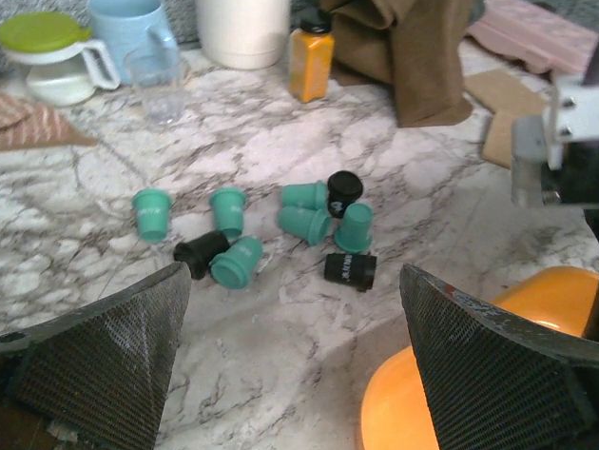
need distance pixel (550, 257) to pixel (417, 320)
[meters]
~0.336 meters
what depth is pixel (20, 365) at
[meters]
Close to 0.061 meters.
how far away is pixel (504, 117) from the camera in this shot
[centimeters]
The depth is 50.6 centimeters.
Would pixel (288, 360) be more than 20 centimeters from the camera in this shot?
yes
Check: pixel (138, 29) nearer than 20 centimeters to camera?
no
